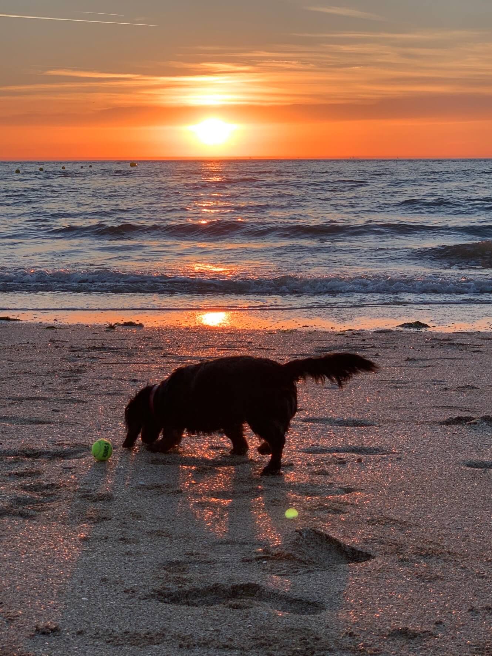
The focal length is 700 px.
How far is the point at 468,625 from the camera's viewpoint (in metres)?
2.57

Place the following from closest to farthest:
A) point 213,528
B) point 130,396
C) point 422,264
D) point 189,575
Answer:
point 189,575
point 213,528
point 130,396
point 422,264

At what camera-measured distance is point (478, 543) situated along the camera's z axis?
3.26 meters

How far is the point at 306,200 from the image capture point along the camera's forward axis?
33.5 m

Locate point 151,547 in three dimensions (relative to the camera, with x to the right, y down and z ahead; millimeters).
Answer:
(-437, 1010, 3246)

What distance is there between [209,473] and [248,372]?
0.67 m

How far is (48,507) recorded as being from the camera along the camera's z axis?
3.66 m

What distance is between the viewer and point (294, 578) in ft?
9.68

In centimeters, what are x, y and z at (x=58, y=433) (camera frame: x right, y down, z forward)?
(-131, 74, 491)

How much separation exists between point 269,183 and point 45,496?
1686 inches

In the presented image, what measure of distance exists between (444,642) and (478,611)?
271 mm

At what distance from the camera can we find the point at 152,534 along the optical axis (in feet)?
11.1

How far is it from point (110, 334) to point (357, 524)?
5868mm

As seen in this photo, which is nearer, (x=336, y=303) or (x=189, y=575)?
(x=189, y=575)

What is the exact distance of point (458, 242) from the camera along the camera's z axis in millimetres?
20609

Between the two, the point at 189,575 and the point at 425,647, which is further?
the point at 189,575

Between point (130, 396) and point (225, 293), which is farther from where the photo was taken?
point (225, 293)

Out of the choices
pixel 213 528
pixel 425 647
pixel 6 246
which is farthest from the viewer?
pixel 6 246

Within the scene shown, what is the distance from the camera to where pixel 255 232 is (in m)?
22.4

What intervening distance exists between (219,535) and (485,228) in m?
21.7

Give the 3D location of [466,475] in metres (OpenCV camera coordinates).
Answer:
(1.29, 0.87, 4.14)

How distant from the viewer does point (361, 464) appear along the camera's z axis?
4363 millimetres

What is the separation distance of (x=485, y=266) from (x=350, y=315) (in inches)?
272
